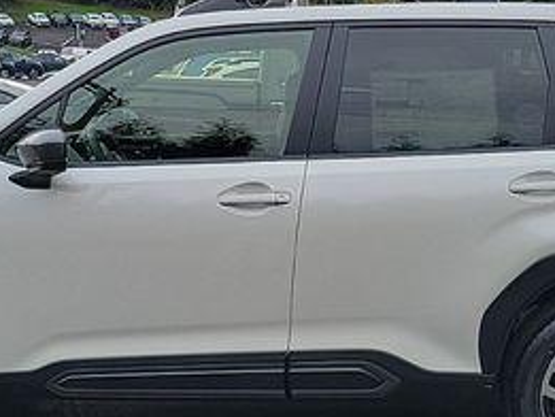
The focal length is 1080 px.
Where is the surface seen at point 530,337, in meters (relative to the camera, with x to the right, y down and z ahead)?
(1.00, 0.51, 4.28)

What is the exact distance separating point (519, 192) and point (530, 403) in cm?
84

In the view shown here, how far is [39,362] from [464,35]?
2.14 meters

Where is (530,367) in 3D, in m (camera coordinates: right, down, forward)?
(1.00, 0.62, 4.25)

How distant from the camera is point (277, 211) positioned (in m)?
4.14

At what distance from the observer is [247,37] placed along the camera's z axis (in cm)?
441

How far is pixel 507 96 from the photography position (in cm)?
434

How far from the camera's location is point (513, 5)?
14.7 ft

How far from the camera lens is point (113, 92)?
4357 millimetres

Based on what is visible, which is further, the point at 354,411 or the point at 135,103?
the point at 354,411

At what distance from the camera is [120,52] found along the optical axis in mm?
4339

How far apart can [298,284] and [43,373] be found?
42.3 inches

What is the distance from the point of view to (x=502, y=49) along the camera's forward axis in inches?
173

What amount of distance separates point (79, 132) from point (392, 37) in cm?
131

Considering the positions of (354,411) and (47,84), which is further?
(354,411)

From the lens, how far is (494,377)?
4293mm

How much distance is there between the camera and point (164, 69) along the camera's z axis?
440 centimetres

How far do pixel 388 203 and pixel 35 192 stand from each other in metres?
1.36

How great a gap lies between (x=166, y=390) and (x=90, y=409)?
1.09 m

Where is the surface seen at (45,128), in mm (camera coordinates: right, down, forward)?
(-924, -316, 4303)
